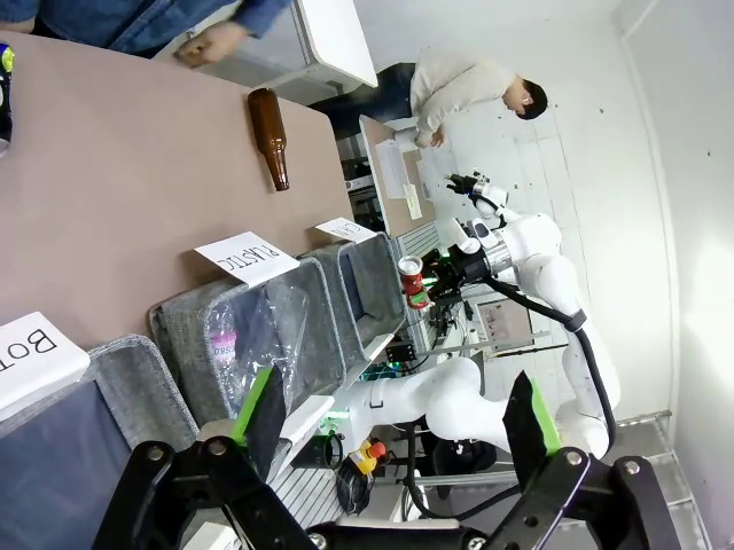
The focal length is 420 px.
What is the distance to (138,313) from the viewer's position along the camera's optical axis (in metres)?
0.466

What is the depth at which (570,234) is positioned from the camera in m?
2.617

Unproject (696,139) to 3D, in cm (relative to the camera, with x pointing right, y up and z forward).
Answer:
(201.9, 86.3, 177.7)

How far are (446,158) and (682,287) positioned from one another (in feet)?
6.332

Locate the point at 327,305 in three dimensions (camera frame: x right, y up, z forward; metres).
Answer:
(-0.051, -0.036, 0.693)

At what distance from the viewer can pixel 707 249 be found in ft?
6.221

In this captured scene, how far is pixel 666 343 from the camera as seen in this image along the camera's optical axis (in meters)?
2.484

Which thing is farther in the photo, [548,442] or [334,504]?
[334,504]

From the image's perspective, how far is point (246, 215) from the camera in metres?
0.670

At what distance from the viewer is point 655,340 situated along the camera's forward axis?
252.2 centimetres

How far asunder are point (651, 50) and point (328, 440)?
296.6 cm

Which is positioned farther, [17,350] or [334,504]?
[334,504]

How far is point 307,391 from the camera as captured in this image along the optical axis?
2.259 ft

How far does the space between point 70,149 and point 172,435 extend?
339mm

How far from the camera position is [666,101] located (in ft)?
6.483

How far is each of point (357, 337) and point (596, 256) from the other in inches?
98.66

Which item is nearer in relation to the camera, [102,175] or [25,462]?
[25,462]

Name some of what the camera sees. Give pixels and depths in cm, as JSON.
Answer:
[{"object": "basket", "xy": [379, 281], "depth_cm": 93.2}]
